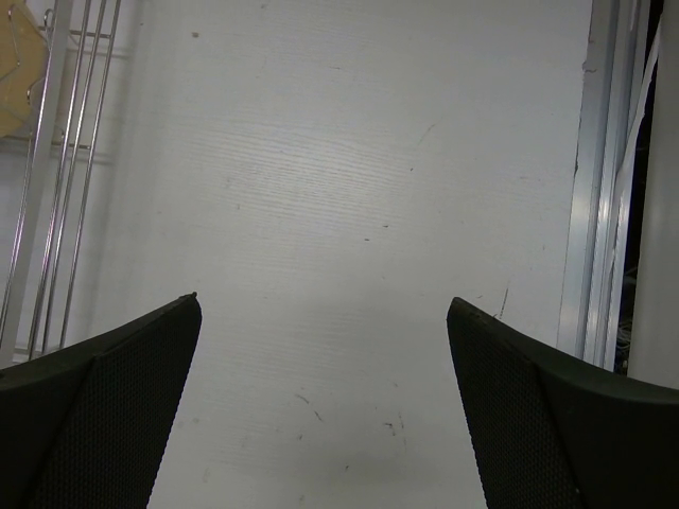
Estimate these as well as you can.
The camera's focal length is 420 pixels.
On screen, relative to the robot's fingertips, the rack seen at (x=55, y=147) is higher.
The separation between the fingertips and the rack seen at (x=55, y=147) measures 16 inches.
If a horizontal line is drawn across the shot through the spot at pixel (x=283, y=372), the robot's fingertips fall above it.
